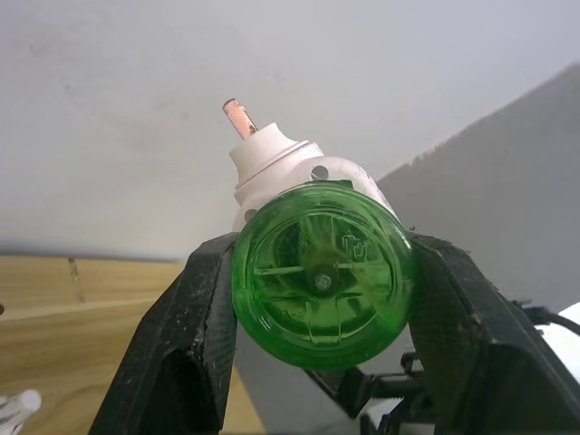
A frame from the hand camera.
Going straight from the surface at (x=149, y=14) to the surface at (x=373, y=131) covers 31.5 centimeters.
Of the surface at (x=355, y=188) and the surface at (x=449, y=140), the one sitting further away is the surface at (x=449, y=140).
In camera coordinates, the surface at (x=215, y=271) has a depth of 7.6 centimeters.
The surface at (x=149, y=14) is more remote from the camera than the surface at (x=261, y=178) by 6.3 centimeters.
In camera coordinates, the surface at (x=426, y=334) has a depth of 7.6 centimeters.
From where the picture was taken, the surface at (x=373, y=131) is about 43.7 centimeters away.
